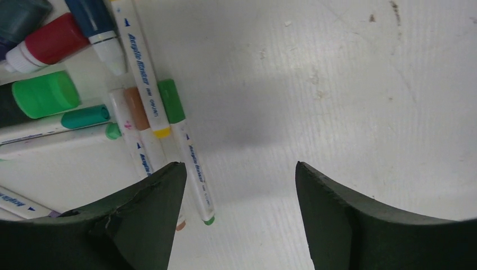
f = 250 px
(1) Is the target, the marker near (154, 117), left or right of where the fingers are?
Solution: Left.
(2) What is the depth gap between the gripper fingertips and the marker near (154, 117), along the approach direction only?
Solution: 40 millimeters.
